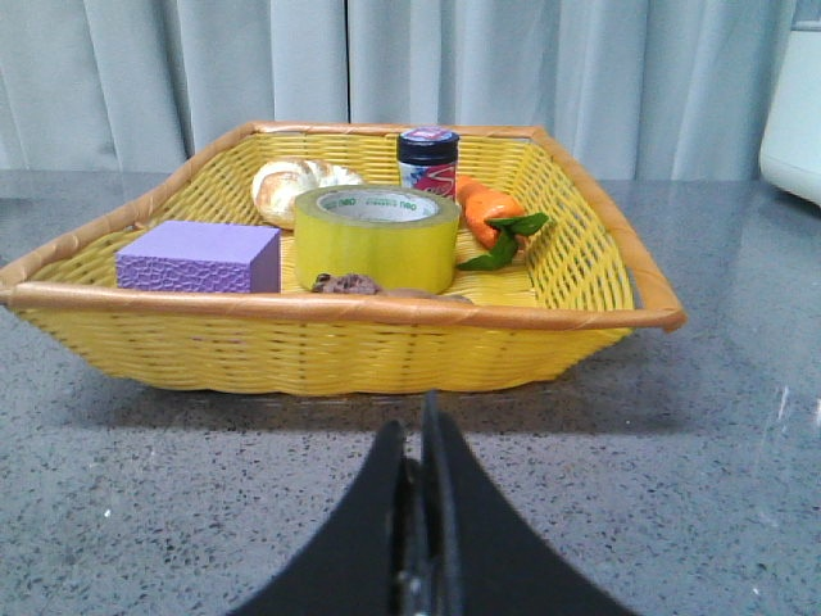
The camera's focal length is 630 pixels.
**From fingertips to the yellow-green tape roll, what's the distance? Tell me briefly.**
10.5 in away.

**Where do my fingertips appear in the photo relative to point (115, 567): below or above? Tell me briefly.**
The fingertips appear above point (115, 567) in the photo.

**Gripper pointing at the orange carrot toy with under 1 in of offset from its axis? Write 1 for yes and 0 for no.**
0

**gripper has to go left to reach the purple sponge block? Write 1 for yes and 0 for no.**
1

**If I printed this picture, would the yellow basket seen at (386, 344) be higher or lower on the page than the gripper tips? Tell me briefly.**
The yellow basket seen at (386, 344) is higher in the picture.

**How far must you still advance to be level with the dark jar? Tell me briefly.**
Something like 15.1 in.

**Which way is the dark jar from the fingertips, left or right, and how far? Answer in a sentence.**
That's 0.4 in to the right.

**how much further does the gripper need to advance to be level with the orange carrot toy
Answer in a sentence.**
The orange carrot toy is 14.0 in ahead.

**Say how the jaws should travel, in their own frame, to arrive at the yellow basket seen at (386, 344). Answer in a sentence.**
In the end effector's own frame, reaching the yellow basket seen at (386, 344) takes a move of 0.5 in to the left, 1.6 in down and 5.6 in forward.

